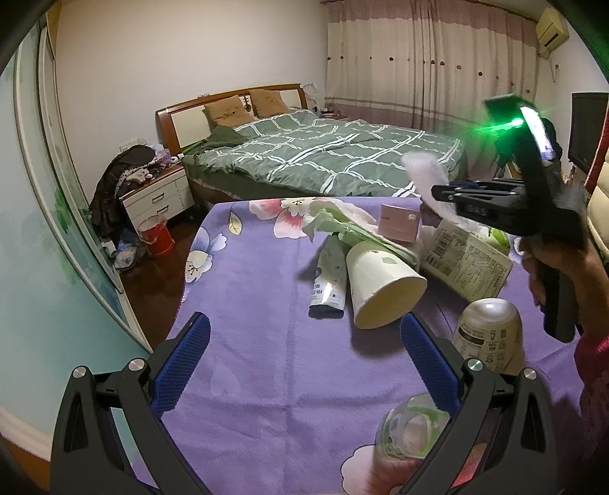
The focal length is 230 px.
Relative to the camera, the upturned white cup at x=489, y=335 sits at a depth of 136 mm.
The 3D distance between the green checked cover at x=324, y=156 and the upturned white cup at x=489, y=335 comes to 1186 mm.
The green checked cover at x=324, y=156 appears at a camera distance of 1176 mm.
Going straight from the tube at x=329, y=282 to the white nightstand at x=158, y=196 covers 1770 mm.
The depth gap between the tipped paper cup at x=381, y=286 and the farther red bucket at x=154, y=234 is 1246 mm.
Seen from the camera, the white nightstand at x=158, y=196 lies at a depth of 1540 mm.
